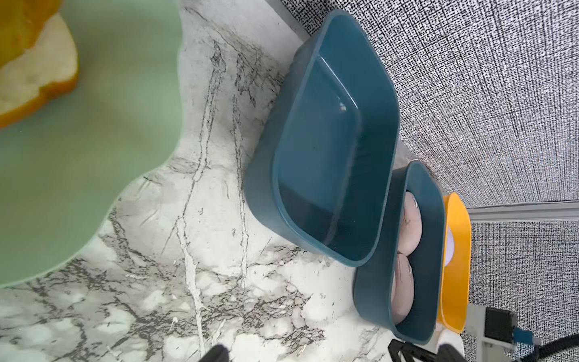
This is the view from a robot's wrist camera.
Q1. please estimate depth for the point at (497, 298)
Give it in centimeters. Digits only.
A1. 64.3

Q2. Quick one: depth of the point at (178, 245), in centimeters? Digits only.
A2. 22.0

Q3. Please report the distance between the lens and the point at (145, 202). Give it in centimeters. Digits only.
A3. 21.0

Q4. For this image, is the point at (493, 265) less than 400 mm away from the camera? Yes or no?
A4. no

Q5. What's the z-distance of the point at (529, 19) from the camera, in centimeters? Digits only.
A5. 29.2

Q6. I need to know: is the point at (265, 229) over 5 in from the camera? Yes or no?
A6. yes

